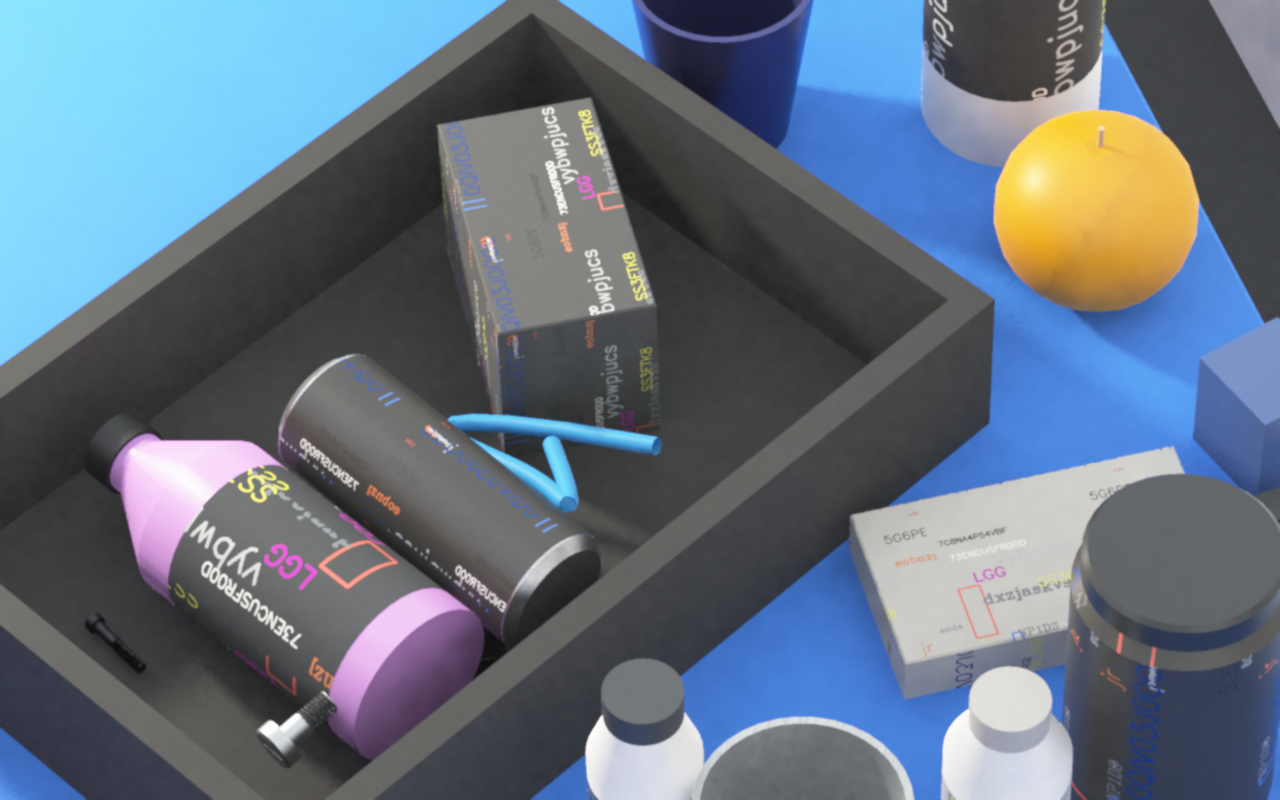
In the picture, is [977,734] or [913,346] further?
[913,346]

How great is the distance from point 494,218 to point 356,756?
0.231m

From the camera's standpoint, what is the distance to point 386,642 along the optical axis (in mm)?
2012

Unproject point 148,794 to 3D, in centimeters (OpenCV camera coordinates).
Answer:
(-18.4, 14.8, 200.4)

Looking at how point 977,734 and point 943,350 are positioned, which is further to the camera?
point 943,350

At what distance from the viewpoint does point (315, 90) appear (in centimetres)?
230.1

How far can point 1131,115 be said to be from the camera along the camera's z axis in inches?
89.82

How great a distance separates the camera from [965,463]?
2156 millimetres

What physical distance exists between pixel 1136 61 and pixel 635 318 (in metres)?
1.101

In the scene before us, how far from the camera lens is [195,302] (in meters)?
2.155

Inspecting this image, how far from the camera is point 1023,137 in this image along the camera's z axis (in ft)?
7.379

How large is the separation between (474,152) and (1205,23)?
109.8 centimetres

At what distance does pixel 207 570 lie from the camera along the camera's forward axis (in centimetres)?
205.3

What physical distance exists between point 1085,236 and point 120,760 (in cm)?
45.0

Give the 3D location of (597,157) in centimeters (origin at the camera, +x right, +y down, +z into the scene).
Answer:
(-1.7, -9.8, 216.2)

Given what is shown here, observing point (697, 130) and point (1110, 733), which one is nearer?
point (1110, 733)

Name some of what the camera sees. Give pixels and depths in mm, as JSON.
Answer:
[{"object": "bottle", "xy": [643, 737], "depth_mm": 1931}]

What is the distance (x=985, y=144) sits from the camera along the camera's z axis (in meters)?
2.255
